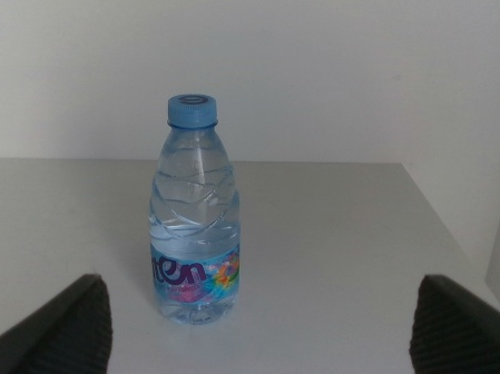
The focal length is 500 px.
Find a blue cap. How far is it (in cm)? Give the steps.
Position in the image: (193, 112)
Endpoints: (168, 111), (215, 111)
Size in the image = 215 - 168 = 47 px
Actual size ≈ 3.0 cm
Distance from the camera = focal length * actual size / size in the image = 500 * 3.0 / 47 = 31.9 cm
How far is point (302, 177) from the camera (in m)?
0.623
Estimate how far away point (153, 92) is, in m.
0.625
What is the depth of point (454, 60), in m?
0.605
